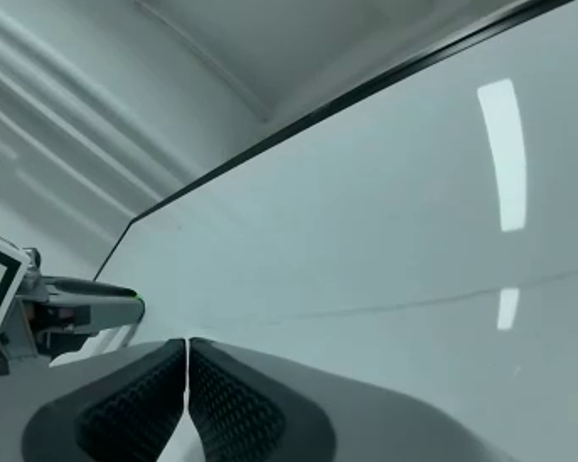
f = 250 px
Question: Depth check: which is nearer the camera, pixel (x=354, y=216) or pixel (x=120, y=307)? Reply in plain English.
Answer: In the depth comparison of pixel (x=354, y=216) and pixel (x=120, y=307), the closer one is pixel (x=354, y=216).

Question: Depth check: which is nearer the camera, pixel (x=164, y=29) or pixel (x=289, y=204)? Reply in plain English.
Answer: In the depth comparison of pixel (x=164, y=29) and pixel (x=289, y=204), the closer one is pixel (x=289, y=204).

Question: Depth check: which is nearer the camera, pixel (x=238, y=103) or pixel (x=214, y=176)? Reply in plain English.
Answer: In the depth comparison of pixel (x=238, y=103) and pixel (x=214, y=176), the closer one is pixel (x=214, y=176).

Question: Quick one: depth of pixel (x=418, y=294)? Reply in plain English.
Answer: The estimated depth of pixel (x=418, y=294) from the camera is 11.3 cm.

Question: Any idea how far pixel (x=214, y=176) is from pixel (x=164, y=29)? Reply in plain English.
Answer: The distance from pixel (x=214, y=176) to pixel (x=164, y=29) is 185.4 cm.

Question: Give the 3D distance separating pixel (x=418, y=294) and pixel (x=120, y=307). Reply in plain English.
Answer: Pixel (x=418, y=294) and pixel (x=120, y=307) are 23.1 cm apart.

